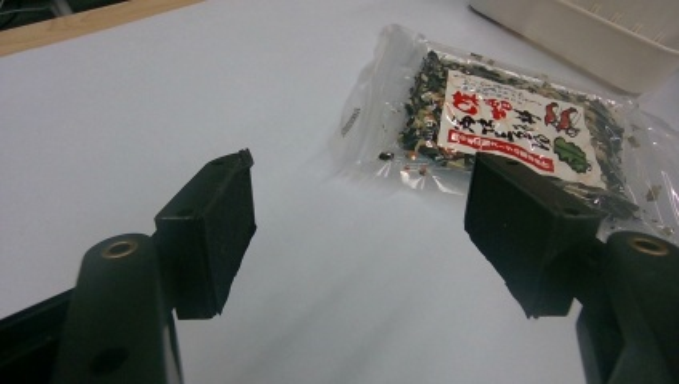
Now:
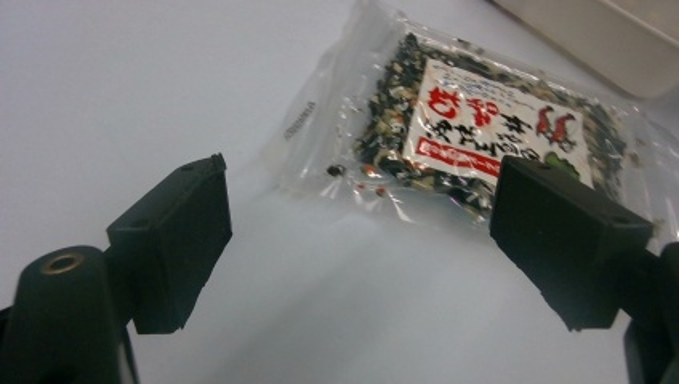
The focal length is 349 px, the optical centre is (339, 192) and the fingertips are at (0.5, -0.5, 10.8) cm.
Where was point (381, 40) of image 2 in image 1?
[408, 57]
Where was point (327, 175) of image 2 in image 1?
[379, 160]
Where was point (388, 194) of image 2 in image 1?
[429, 172]
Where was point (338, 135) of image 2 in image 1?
[384, 130]
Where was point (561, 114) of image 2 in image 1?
[565, 108]
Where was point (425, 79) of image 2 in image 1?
[448, 85]
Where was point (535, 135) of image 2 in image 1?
[544, 124]
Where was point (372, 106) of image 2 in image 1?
[408, 107]
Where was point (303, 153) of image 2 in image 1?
[356, 145]
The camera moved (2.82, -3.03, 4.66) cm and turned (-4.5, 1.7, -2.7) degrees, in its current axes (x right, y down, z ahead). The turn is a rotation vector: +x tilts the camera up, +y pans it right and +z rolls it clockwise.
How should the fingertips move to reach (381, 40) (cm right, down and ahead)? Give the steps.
Match in image 1: (408, 57)
Lens distortion: small
Without the rotation = (408, 57) rotated by (4.5, -1.7, 2.7) degrees = (407, 29)
Shift in x = 407 − 381 = 26 px
Pixels from centre = 407 − 339 = 68 px
Depth = (focal length × move right − pixels from centre × move ahead) / shift = (349 × 2.82 − 68 × 4.66) / 26 = (984.18 − 316.88) / 26 = 667.3 / 26 = 25.7 cm
Right of the camera = (x − centre x) × depth / focal length = (381 − 339) × 25.7 / 349 = 3.1 cm
Down from the camera = (y − centre y) × depth / focal length = (40 − 192) × 25.7 / 349 = -11.2 cm
From the fingertips = (right, down, depth) − fingertips = (3.1, -11.2, 25.7) − (0.5, -0.5, 10.8) = (2.6, -10.7, 14.9) cm
Is that point where the fingertips would close? no
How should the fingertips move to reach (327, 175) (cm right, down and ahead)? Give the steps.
Match in image 1: (379, 160)
Lens distortion: small
Without the rotation = (379, 160) rotated by (4.5, -1.7, 2.7) degrees = (371, 134)
Shift in x = 371 − 327 = 44 px
Pixels from centre = 371 − 339 = 32 px
Depth = (focal length × move right − pixels from centre × move ahead) / shift = (349 × 2.82 − 32 × 4.66) / 44 = (984.18 − 149.12) / 44 = 835.06 / 44 = 19.0 cm
Right of the camera = (x − centre x) × depth / focal length = (327 − 339) × 19.0 / 349 = -0.7 cm
Down from the camera = (y − centre y) × depth / focal length = (175 − 192) × 19.0 / 349 = -0.9 cm
From the fingertips = (right, down, depth) − fingertips = (-0.7, -0.9, 19.0) − (0.5, -0.5, 10.8) = (-1.2, -0.4, 8.2) cm
Is that point where the fingertips would close? no
